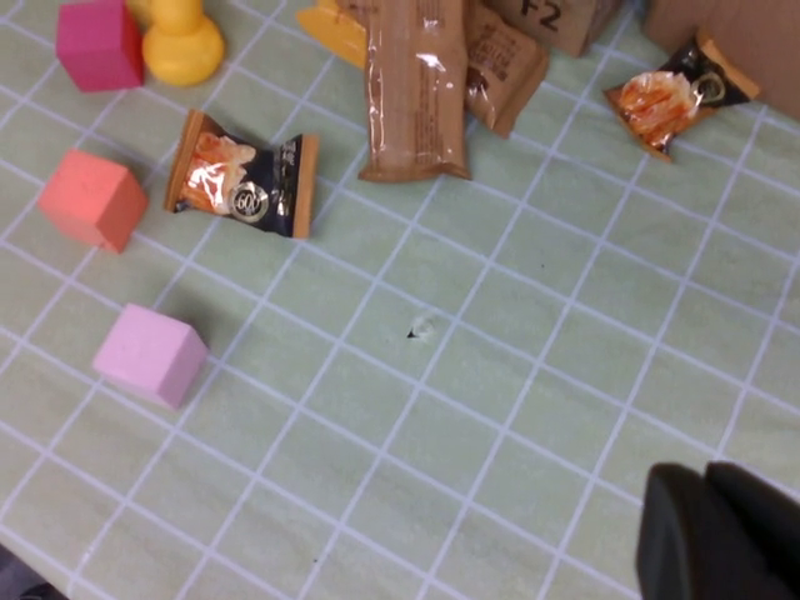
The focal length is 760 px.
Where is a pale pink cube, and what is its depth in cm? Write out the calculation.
Location: (150, 354)
Opposite edges: (109, 333), (195, 376)
Size in pixels = √((195 − 109)² + (376 − 333)²) = 96 px
Physical size ≈ 4.7 cm
Depth = focal length × physical size / size in pixels = 760 × 4.7 / 96 = 37.2 cm
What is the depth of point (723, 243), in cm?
42.2
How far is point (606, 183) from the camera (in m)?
0.436
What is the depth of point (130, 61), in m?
0.441
